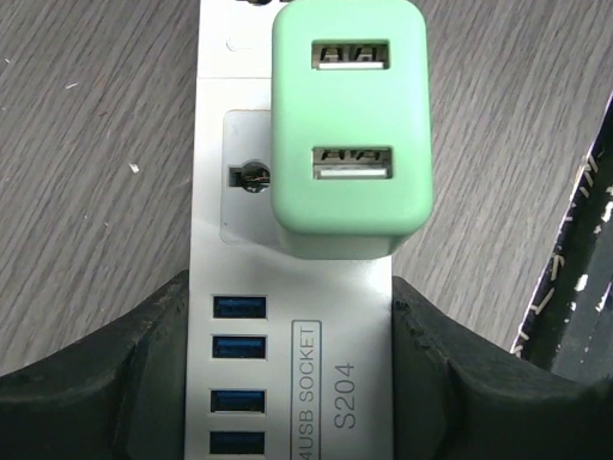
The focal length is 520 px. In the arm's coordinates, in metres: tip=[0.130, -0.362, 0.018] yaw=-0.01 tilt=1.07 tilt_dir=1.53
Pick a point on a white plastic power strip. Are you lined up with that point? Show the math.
White plastic power strip: at (323, 371)
Going straight down, the gripper lands at: (288, 287)
Offset right in the picture ≈ 0.007 m
Offset up in the picture ≈ -0.022 m
Picture right, in the arm's axes = (cos(yaw), sin(yaw)) = (cos(-0.01), sin(-0.01)) = (1.000, -0.010)
Picture up, in the arm's axes = (-sin(yaw), cos(yaw)) = (0.010, 1.000)
Move = offset right × picture right + offset up × picture up = 0.007 × (1.000, -0.010) + (-0.022) × (0.010, 1.000) = (0.007, -0.022) m
Target = tip + move = (0.130, -0.362) + (0.007, -0.022) = (0.137, -0.384) m
Length of the move = √(0.007² + (-0.022)²) = 0.023 m
Lined up (within 0.02 m)? 0.023 ≥ 0.02, so no
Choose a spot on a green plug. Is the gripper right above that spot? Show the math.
Green plug: at (351, 102)
Going straight down, the gripper lands at: (288, 287)
Offset right in the picture ≈ 0.007 m
Offset up in the picture ≈ 0.024 m
Picture right, in the arm's axes = (cos(yaw), sin(yaw)) = (cos(-0.01), sin(-0.01)) = (1.000, -0.010)
Picture up, in the arm's axes = (-sin(yaw), cos(yaw)) = (0.010, 1.000)
Move = offset right × picture right + offset up × picture up = 0.007 × (1.000, -0.010) + 0.024 × (0.010, 1.000) = (0.007, 0.024) m
Target = tip + move = (0.130, -0.362) + (0.007, 0.024) = (0.137, -0.338) m
Length of the move = √(0.007² + 0.024²) = 0.025 m
Lined up (within 0.02 m)? 0.025 ≥ 0.02, so no
